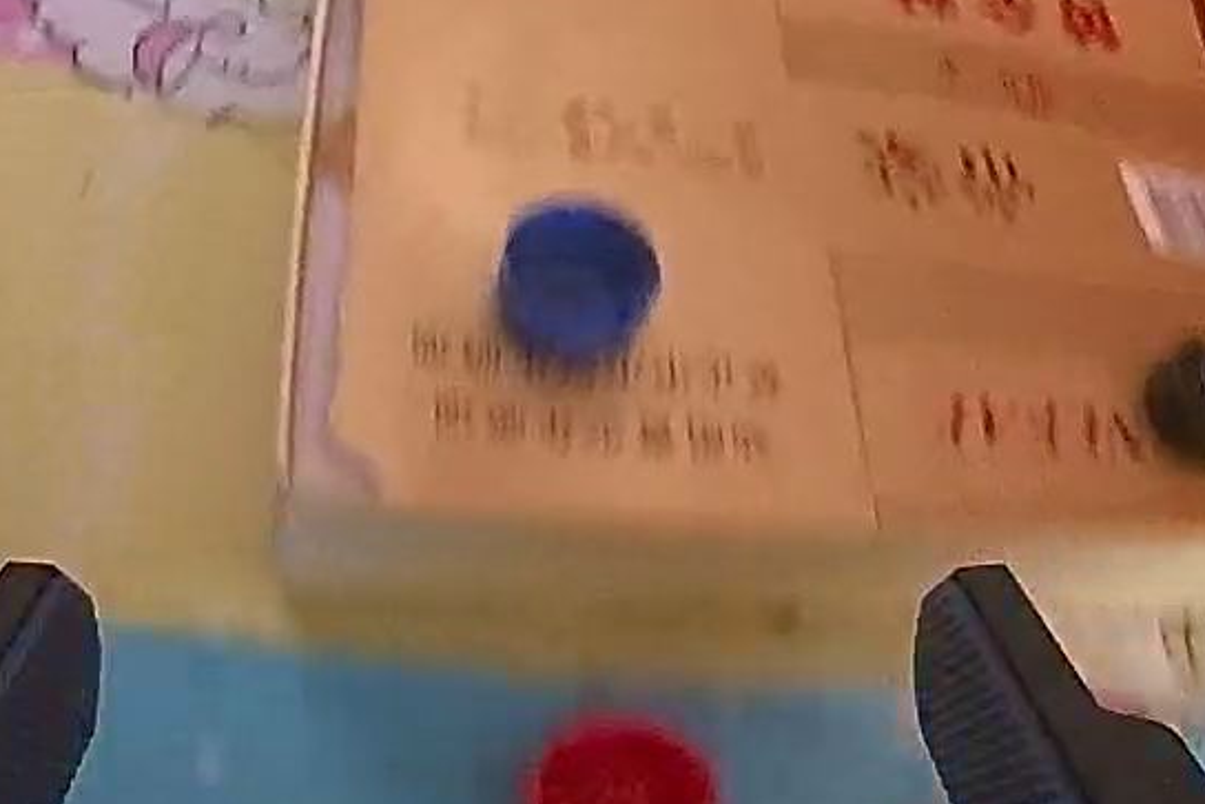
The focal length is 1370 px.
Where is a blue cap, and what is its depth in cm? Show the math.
Location: (572, 289)
Edge pixels: (578, 200), (578, 364)
Apparent size = 364 - 200 = 164 px
Actual size ≈ 3.2 cm
Depth = focal length * actual size / apparent size = 1370 * 3.2 / 164 = 26.7 cm
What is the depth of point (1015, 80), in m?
0.342
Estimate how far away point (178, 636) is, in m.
0.209
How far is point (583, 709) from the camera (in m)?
0.214
